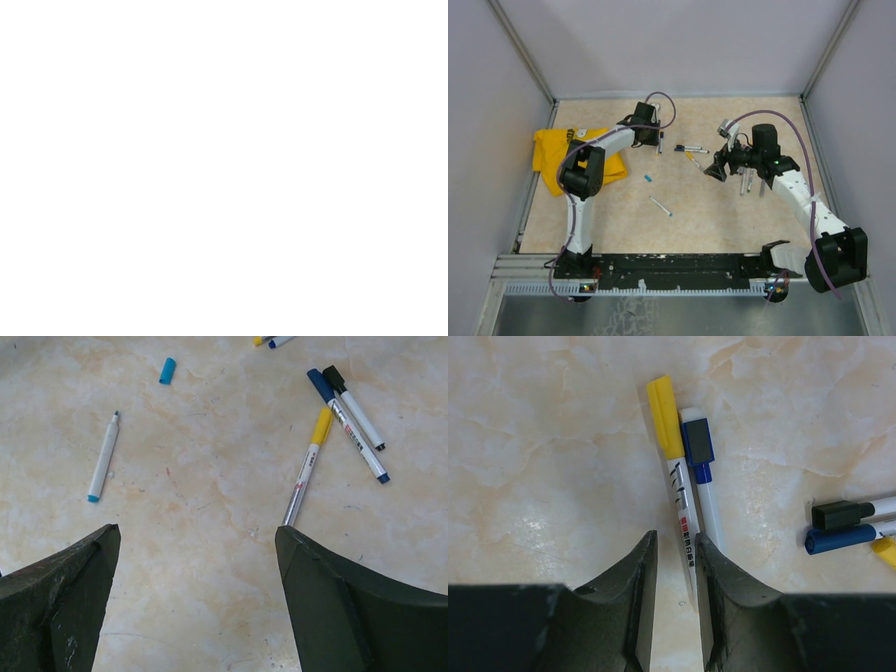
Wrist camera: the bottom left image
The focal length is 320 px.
What is the forward (approach-axis) distance from the jaw tips to the blue-capped pen located at [354, 438] in inches? Tell me briefly.
Answer:
Around 6.4 inches forward.
Relative to the gripper, how far over to the left or right is the blue-capped pen located at [354, 438] in inches? Tell me briefly.
Answer:
Probably 6.0 inches right.
